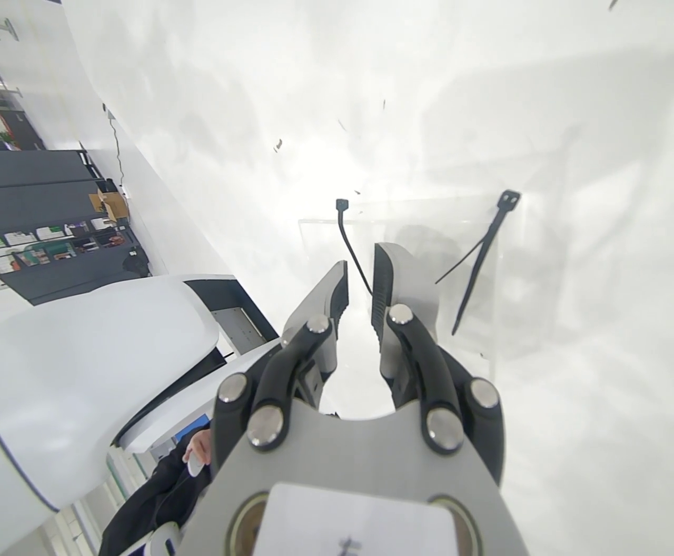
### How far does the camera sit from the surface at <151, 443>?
12.2 inches

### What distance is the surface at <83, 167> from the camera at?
138.5 inches

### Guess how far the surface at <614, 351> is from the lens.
3.7 inches

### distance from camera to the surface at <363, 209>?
5.6 inches

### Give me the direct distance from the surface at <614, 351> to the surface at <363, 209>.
5.1 inches

